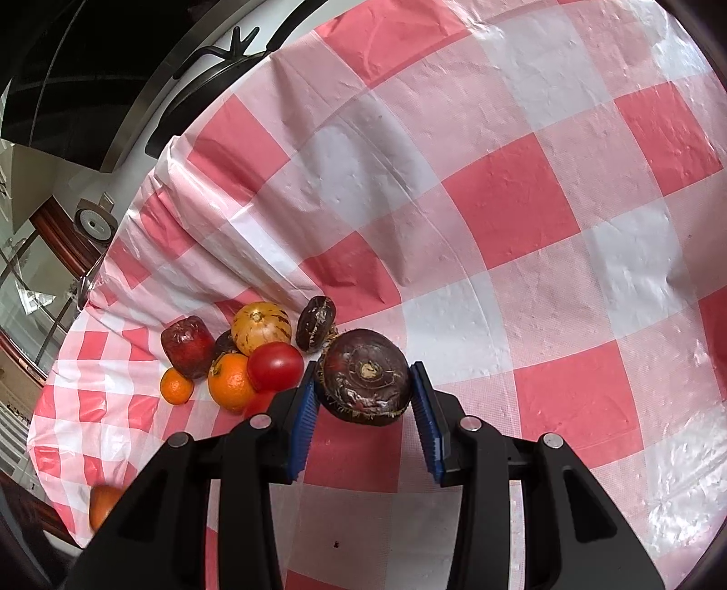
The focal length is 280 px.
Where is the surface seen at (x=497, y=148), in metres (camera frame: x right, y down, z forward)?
(0.063, -0.073, 0.108)

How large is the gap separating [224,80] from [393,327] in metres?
0.44

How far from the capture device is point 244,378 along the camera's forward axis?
6.91 inches

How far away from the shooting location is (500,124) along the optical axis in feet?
0.33

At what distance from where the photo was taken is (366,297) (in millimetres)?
187

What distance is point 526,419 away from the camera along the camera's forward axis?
0.326 feet

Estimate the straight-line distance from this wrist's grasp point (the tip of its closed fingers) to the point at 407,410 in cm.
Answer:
2.8

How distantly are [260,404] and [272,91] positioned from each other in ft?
0.58

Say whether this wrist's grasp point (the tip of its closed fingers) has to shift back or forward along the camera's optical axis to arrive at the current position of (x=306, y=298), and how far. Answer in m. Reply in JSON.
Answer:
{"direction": "forward", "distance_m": 0.074}

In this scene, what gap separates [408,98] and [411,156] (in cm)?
2.9

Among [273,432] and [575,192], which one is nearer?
[273,432]

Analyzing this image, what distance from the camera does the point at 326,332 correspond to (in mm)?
176

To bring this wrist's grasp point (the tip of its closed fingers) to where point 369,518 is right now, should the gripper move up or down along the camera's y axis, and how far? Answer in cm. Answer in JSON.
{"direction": "down", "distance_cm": 6.5}

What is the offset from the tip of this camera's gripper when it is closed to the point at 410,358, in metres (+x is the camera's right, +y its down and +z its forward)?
(0.024, -0.005, 0.023)

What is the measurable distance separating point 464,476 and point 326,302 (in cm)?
13.4

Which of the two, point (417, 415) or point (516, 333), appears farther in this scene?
point (516, 333)

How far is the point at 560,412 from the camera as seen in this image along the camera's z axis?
0.301ft

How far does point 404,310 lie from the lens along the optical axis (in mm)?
172

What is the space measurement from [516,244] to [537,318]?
39 mm

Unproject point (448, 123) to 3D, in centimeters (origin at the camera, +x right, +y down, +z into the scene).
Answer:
(3.8, -8.2, 10.5)

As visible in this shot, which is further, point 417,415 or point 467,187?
point 467,187

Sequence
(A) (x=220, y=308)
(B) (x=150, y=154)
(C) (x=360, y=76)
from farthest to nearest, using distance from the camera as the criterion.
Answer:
(B) (x=150, y=154) > (A) (x=220, y=308) > (C) (x=360, y=76)

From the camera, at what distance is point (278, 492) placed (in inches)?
5.20

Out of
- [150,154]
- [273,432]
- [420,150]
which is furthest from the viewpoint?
[150,154]

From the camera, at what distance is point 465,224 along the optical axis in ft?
0.45

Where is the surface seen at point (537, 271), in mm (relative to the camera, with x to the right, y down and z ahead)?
(87, -16, 122)
